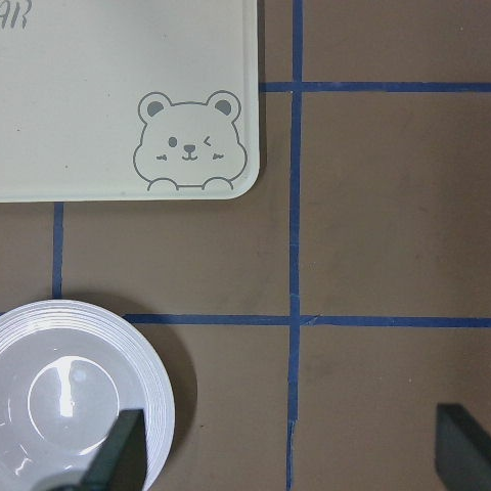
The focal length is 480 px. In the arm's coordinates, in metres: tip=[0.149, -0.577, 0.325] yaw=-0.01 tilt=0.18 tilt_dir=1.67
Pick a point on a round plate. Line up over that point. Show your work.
Round plate: at (44, 381)
Going straight down, the gripper lands at: (273, 322)
Error right in the image: about -0.235 m
Error up in the image: about -0.054 m
Image right, in the arm's axes = (cos(yaw), sin(yaw)) = (cos(-0.01), sin(-0.01)) = (1.000, -0.010)
Image up, in the arm's axes = (-sin(yaw), cos(yaw)) = (0.010, 1.000)
Move = error right * image right + error up * image up = -0.235 * (1.000, -0.010) + (-0.054) * (0.010, 1.000) = (-0.236, -0.052) m
Target = tip + move = (0.149, -0.577) + (-0.236, -0.052) = (-0.087, -0.629) m
Distance to move = sqrt((-0.236)^2 + (-0.052)^2) = 0.242 m
Lined up before moving (within 0.02 m)? 0.242 >= 0.02, so no
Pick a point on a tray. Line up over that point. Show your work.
Tray: at (72, 99)
Going straight down, the gripper lands at: (273, 322)
Error right in the image: about -0.200 m
Error up in the image: about 0.234 m
Image right, in the arm's axes = (cos(yaw), sin(yaw)) = (cos(-0.01), sin(-0.01)) = (1.000, -0.010)
Image up, in the arm's axes = (-sin(yaw), cos(yaw)) = (0.010, 1.000)
Move = error right * image right + error up * image up = -0.200 * (1.000, -0.010) + 0.234 * (0.010, 1.000) = (-0.198, 0.236) m
Target = tip + move = (0.149, -0.577) + (-0.198, 0.236) = (-0.049, -0.341) m
Distance to move = sqrt((-0.198)^2 + 0.236^2) = 0.308 m
Lined up before moving (within 0.02 m)? 0.308 >= 0.02, so no
